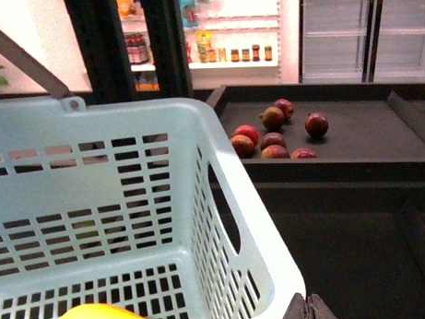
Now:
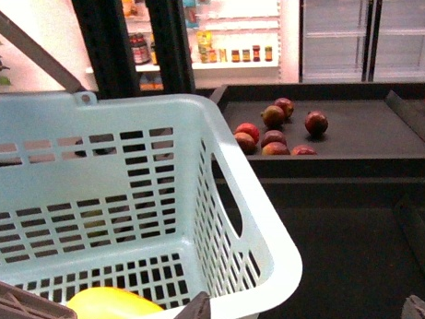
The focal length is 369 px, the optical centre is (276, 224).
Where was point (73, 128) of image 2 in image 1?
[61, 136]
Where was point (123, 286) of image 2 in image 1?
[117, 299]
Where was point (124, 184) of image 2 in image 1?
[117, 194]
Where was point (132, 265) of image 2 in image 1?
[127, 276]
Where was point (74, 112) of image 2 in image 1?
[61, 118]
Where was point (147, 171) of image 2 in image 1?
[142, 179]
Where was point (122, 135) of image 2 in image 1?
[113, 142]
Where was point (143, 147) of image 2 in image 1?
[136, 154]
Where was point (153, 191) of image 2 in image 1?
[148, 200]
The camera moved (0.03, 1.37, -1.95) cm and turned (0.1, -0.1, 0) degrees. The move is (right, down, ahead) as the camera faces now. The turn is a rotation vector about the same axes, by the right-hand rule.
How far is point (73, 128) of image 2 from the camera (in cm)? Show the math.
Match in image 1: (61, 136)
Lens distortion: small
With the camera's turn undone = (61, 136) rotated by (-0.1, 0.1, 0) degrees = (62, 137)
Disparity in x = 62 - 73 = -11 px
Pixels from centre = 62 - 276 = -214 px
Depth = (focal length * move right - pixels from centre * move ahead) / disparity = (369 * 0.03 - (-214) * (-1.95)) / (-11) = (11.07 - 417.3) / (-11) = -406.23 / (-11) = 36.9 cm
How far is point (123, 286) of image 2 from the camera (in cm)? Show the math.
Match in image 1: (117, 299)
Lens distortion: small
With the camera's turn undone = (117, 299) rotated by (-0.1, 0.1, 0) degrees = (118, 300)
Disparity in y = 300 - 286 = 14 px
Pixels from centre = 300 - 224 = 76 px
Depth = (focal length * move down - pixels from centre * move ahead) / disparity = (369 * 1.37 - 76 * (-1.95)) / 14 = (505.53 - (-148.2)) / 14 = 653.73 / 14 = 46.7 cm
